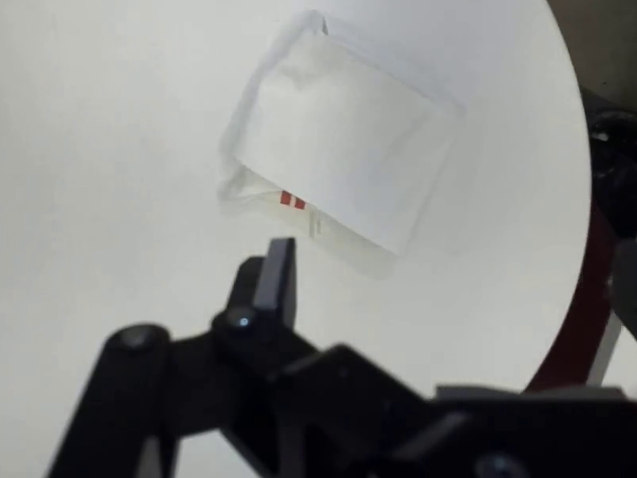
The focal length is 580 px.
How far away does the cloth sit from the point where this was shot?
0.513 m.
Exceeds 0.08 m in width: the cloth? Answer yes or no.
Yes.
